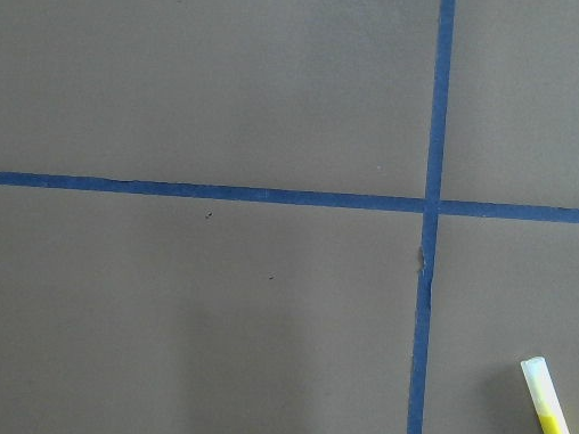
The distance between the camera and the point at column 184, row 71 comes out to 39.4 centimeters.
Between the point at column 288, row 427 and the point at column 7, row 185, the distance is 28.0 centimeters.
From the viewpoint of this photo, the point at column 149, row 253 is 39.1 centimeters away.
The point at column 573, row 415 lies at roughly 35.7 centimeters from the camera.
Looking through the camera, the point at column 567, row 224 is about 36.3 centimeters away.
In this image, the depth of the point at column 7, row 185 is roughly 40.4 centimeters.
